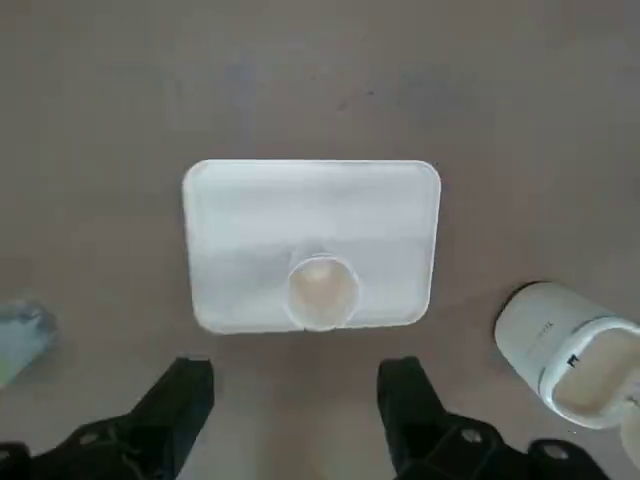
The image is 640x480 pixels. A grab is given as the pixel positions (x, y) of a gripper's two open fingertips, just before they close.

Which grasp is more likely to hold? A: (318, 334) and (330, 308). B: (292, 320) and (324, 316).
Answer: A

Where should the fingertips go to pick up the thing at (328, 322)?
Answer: [[308, 331], [317, 309]]

